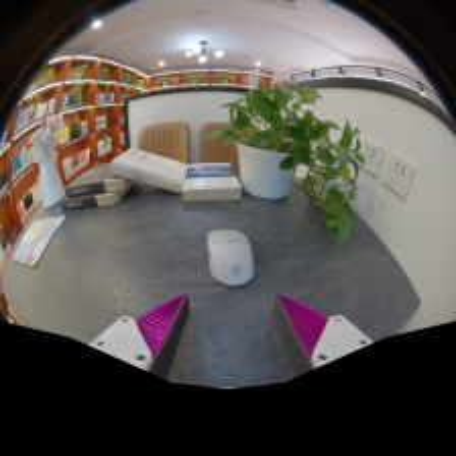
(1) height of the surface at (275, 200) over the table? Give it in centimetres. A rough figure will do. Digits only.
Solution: 0
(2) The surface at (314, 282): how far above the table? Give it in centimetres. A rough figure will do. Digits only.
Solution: 0
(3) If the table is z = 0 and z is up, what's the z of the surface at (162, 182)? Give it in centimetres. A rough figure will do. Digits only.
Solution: 4
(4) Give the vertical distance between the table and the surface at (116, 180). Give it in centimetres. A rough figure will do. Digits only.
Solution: 6
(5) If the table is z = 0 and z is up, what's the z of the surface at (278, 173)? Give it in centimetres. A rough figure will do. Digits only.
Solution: 8
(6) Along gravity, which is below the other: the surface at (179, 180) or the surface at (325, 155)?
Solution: surface at (179, 180)
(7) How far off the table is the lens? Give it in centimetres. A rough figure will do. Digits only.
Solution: 20
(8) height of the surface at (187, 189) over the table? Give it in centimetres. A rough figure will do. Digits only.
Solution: 3
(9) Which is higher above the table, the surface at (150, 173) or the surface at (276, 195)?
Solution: surface at (150, 173)
